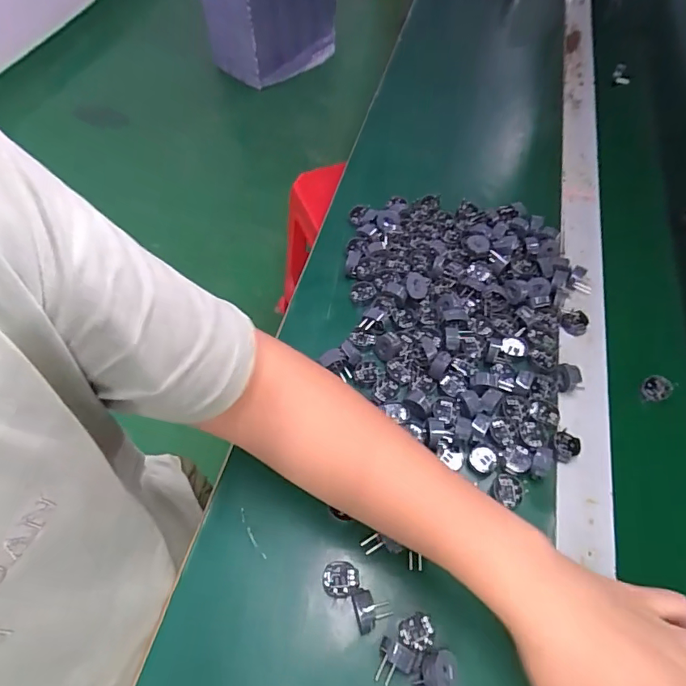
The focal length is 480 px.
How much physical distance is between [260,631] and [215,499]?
110 mm

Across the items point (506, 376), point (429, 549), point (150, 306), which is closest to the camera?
point (150, 306)

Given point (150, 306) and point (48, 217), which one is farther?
point (150, 306)

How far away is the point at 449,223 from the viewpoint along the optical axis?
604 mm

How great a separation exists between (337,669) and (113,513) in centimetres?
20.7

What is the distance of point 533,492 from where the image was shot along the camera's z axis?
0.425 meters

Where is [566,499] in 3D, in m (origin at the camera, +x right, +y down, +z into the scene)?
(0.200, 0.140, 0.430)

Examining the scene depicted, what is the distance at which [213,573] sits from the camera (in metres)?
0.399

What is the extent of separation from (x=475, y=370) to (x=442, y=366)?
0.035 m

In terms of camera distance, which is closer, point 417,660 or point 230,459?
point 417,660

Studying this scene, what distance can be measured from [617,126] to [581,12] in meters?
0.298

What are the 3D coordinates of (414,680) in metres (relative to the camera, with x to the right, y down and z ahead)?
(0.053, 0.249, 0.353)

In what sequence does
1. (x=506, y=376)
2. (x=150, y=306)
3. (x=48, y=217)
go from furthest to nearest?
(x=506, y=376) > (x=150, y=306) > (x=48, y=217)

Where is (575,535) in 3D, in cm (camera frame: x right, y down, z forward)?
(20.2, 16.7, 41.6)

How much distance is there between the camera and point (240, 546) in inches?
15.96

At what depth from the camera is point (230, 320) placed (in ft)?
1.104

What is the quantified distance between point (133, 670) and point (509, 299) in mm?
478

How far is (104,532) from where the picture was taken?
0.302m

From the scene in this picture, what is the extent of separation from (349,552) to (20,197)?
337mm

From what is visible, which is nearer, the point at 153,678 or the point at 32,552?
the point at 32,552

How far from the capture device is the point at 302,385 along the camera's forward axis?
0.336 metres

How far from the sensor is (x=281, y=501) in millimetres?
415

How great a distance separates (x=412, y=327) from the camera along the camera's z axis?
1.701 feet
